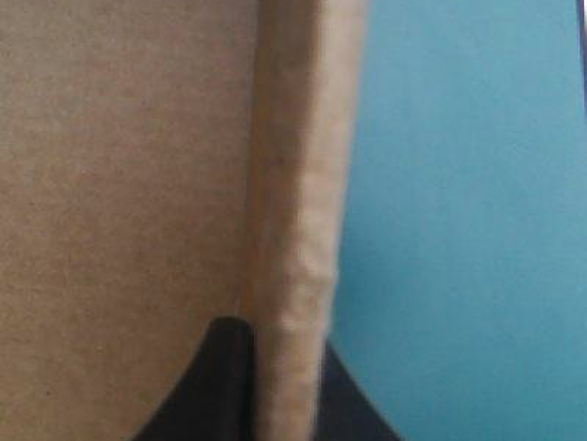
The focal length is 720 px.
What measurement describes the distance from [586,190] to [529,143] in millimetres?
21

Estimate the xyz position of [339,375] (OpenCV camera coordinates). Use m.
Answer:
(0.006, 0.021, 0.100)

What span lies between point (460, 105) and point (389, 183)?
3.0 cm

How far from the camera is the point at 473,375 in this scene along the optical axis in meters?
0.214

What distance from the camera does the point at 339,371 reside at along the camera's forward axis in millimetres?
101

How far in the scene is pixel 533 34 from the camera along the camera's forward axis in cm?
20.7

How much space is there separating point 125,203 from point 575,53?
5.20 inches

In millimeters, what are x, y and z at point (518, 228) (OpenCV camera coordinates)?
(64, 2, 211)

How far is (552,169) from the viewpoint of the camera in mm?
210

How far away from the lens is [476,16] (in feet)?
0.673

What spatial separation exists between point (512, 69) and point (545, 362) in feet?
0.275

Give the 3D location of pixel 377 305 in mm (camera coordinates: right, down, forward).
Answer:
(24, 24, 211)

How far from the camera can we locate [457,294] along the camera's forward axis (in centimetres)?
21.2

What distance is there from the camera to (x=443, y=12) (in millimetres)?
205

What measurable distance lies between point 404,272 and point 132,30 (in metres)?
0.101

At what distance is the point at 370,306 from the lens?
0.211 m

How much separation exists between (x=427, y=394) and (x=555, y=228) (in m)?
0.060

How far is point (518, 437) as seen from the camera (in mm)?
216
